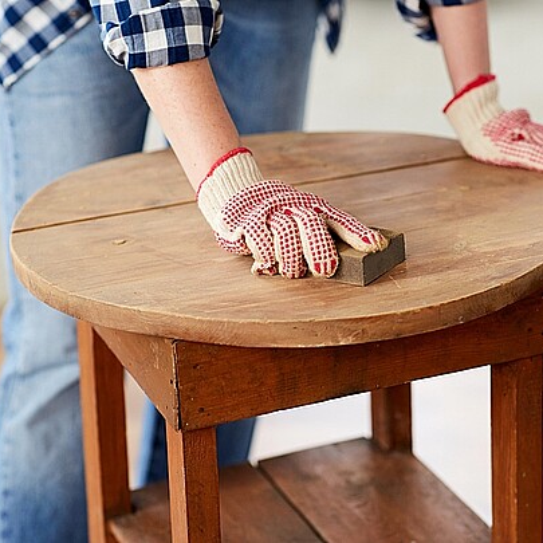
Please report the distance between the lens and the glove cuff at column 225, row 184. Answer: roughly 1735mm
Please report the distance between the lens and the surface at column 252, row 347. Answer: roughly 1656mm
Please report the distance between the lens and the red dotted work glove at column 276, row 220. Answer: roughly 1695mm
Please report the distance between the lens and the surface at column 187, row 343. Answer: roughly 1642mm
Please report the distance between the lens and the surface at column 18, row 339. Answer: roughly 2184mm
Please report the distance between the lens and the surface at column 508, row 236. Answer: roughly 1765mm
